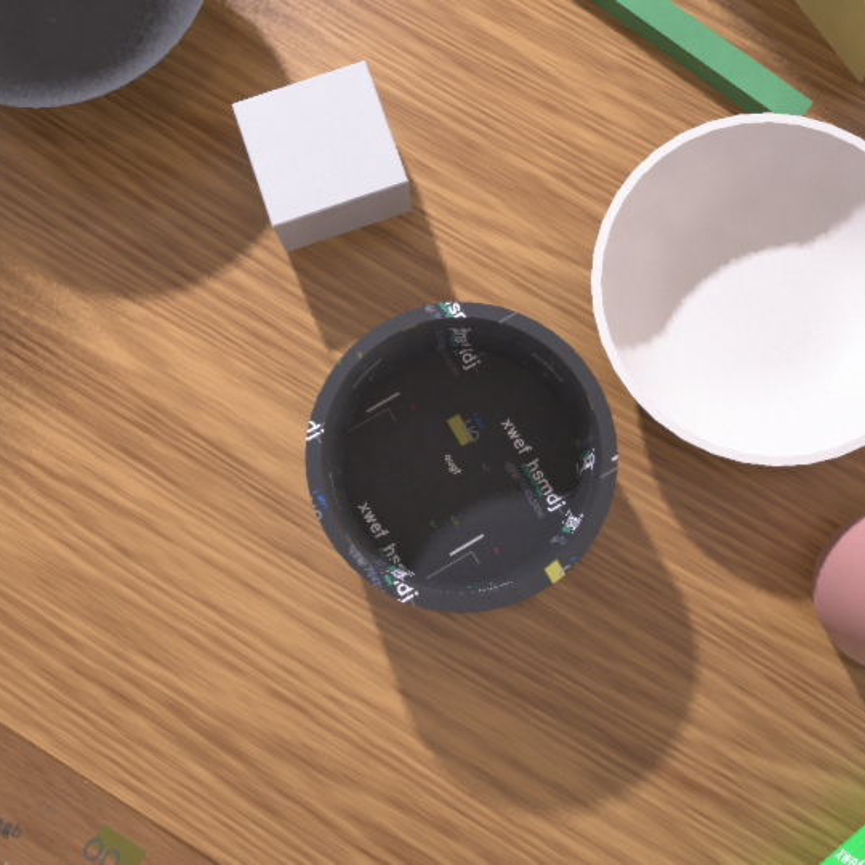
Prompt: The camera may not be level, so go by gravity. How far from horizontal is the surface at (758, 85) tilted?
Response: ~0°.

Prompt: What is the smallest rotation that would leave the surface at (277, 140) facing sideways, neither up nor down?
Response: ~90°.

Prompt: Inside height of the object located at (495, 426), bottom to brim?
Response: ~4 cm.

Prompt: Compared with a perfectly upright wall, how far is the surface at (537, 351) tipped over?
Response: ~3°.

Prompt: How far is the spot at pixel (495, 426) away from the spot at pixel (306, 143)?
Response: ~11 cm.

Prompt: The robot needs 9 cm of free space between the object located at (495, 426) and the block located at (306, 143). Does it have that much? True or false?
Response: False.

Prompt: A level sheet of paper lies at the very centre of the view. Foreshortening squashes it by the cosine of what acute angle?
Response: ~7°.

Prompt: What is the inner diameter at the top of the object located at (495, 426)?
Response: ~8 cm.

